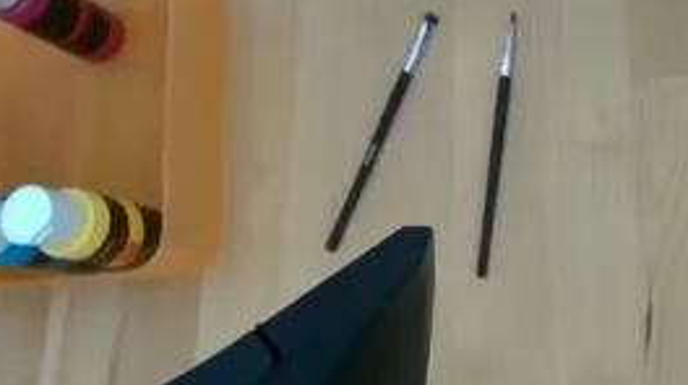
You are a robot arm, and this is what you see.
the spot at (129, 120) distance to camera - 52.2 cm
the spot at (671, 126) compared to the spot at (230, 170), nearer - the spot at (671, 126)
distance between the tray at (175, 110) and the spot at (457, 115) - 14.3 cm
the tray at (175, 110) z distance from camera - 44.0 cm
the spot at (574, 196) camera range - 41.5 cm
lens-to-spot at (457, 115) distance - 44.6 cm
